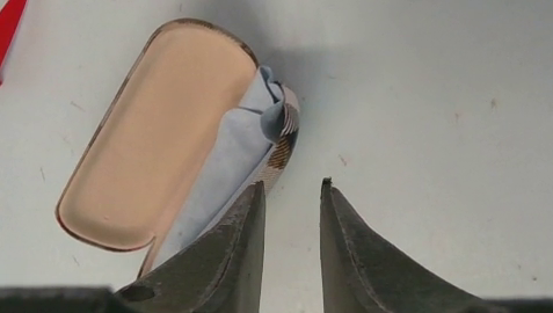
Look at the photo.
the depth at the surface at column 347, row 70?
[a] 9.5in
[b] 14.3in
a
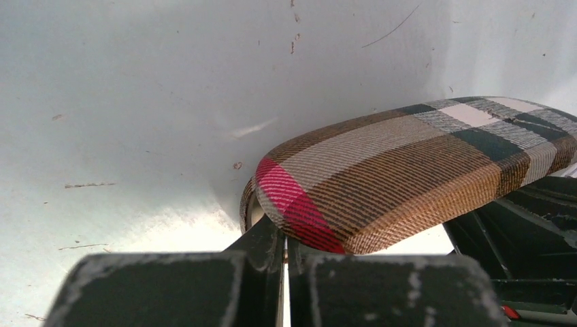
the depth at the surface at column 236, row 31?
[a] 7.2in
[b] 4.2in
b
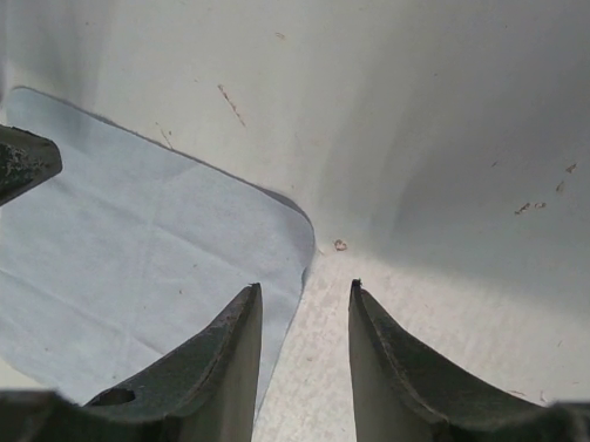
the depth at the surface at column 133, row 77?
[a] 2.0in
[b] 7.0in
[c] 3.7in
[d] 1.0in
b
